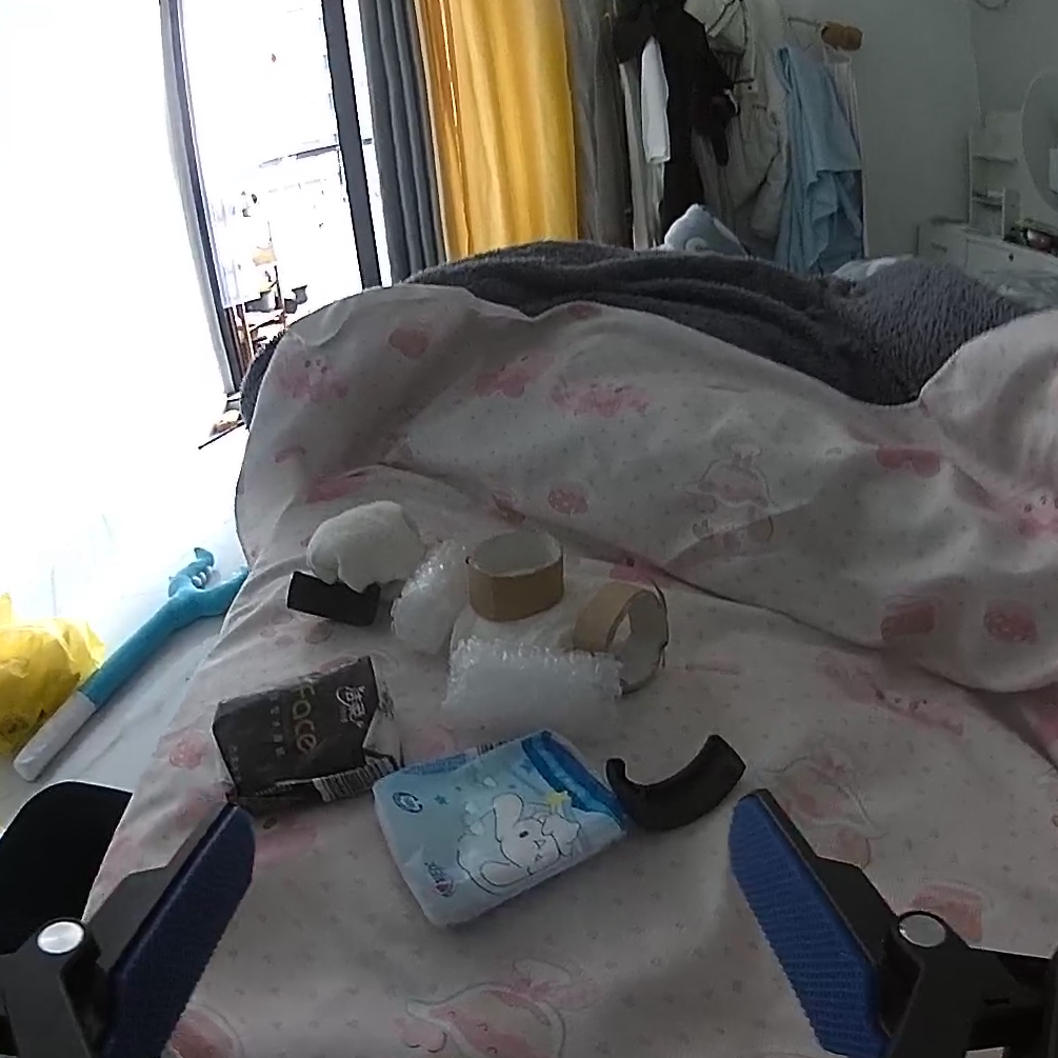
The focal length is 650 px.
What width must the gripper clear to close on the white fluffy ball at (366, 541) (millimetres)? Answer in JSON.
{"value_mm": 41}
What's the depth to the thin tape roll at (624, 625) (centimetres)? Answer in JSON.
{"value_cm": 27.8}
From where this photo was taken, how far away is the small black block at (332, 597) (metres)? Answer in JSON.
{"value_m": 0.334}
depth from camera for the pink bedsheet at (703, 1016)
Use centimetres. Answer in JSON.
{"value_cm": 15.6}
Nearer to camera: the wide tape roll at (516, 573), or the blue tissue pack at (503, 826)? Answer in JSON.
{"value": "blue tissue pack"}
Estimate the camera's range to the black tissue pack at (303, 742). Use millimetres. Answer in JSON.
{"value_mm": 242}
